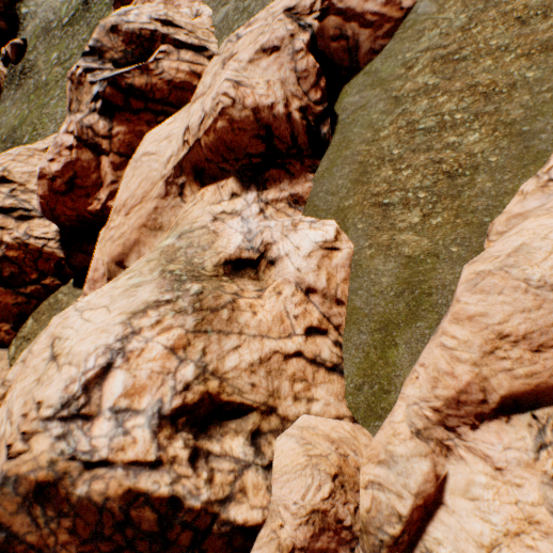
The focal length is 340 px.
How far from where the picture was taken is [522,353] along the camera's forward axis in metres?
6.40

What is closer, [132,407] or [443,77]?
[132,407]

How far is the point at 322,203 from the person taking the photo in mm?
12869

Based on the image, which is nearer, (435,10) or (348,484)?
(348,484)

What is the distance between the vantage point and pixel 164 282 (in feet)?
33.3

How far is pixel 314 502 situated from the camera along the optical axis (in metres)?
7.12

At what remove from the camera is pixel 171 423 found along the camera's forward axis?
797 cm

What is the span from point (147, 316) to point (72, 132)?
18862 millimetres

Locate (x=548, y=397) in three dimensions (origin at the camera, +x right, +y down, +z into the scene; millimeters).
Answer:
(5114, 2273, 6292)

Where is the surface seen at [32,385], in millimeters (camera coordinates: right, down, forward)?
(-6236, 2800, 8938)

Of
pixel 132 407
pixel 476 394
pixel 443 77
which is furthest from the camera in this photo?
pixel 443 77

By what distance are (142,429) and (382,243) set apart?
8.53 m

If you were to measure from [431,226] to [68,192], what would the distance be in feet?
70.2

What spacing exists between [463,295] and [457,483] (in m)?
3.81

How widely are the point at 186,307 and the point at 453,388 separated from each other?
22.5 feet

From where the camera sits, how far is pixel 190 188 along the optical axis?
50.8 ft

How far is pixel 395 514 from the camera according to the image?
6598 mm

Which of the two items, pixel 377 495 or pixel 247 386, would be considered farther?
pixel 247 386

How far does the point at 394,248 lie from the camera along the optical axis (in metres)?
10.8

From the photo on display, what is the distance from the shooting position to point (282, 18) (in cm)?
1445

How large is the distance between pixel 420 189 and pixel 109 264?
1560 cm

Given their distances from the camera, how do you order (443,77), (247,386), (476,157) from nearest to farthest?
(247,386)
(476,157)
(443,77)

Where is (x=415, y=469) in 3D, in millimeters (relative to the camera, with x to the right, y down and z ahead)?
(2798, 3850, 6774)
